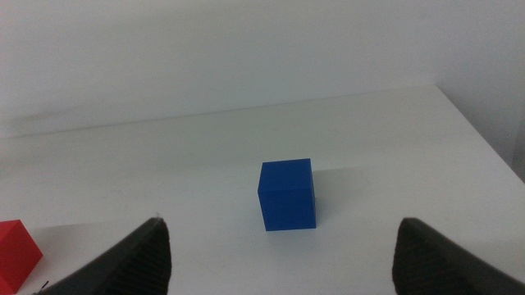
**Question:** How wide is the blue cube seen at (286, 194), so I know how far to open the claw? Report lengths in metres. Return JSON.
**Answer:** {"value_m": 0.050}

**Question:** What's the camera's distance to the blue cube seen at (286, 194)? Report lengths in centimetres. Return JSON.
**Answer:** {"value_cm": 33.6}

